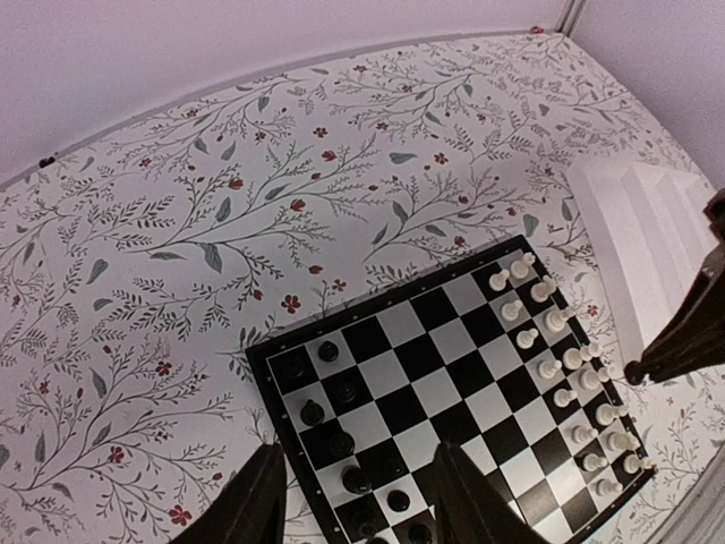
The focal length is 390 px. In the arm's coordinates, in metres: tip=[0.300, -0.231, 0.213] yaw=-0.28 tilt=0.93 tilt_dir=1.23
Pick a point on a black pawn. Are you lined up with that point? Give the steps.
Black pawn: at (313, 413)
Going straight down, the gripper lands at: (341, 456)
Offset right in the image ≈ -0.021 m
Offset up in the image ≈ 0.033 m
Image right, in the arm's axes = (cos(yaw), sin(yaw)) = (cos(-0.28), sin(-0.28)) = (0.961, -0.276)
Image up, in the arm's axes = (-sin(yaw), cos(yaw)) = (0.276, 0.961)
Move = offset right × image right + offset up × image up = -0.021 × (0.961, -0.276) + 0.033 × (0.276, 0.961) = (-0.011, 0.038) m
New position = tip + move = (0.300, -0.231) + (-0.011, 0.038) = (0.289, -0.193) m
Length of the move = √((-0.011)² + 0.038²) = 0.040 m
Lined up (within 0.02 m)? 0.040 ≥ 0.02, so no
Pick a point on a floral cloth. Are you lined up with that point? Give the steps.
Floral cloth: at (240, 212)
Going straight down, the gripper lands at: (341, 456)
Offset right in the image ≈ -0.105 m
Offset up in the image ≈ 0.225 m
Image right, in the arm's axes = (cos(yaw), sin(yaw)) = (cos(-0.28), sin(-0.28)) = (0.961, -0.276)
Image up, in the arm's axes = (-sin(yaw), cos(yaw)) = (0.276, 0.961)
Move = offset right × image right + offset up × image up = -0.105 × (0.961, -0.276) + 0.225 × (0.276, 0.961) = (-0.039, 0.245) m
New position = tip + move = (0.300, -0.231) + (-0.039, 0.245) = (0.261, 0.014) m
Length of the move = √((-0.039)² + 0.245²) = 0.248 m
Lined up (within 0.02 m)? 0.248 ≥ 0.02, so no
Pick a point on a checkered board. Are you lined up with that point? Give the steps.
Checkered board: at (436, 367)
Going straight down, the gripper lands at: (341, 456)
Offset right in the image ≈ 0.076 m
Offset up in the image ≈ 0.070 m
Image right, in the arm's axes = (cos(yaw), sin(yaw)) = (cos(-0.28), sin(-0.28)) = (0.961, -0.276)
Image up, in the arm's axes = (-sin(yaw), cos(yaw)) = (0.276, 0.961)
Move = offset right × image right + offset up × image up = 0.076 × (0.961, -0.276) + 0.070 × (0.276, 0.961) = (0.092, 0.046) m
New position = tip + move = (0.300, -0.231) + (0.092, 0.046) = (0.392, -0.185) m
Length of the move = √(0.092² + 0.046²) = 0.103 m
Lined up (within 0.02 m)? 0.103 ≥ 0.02, so no
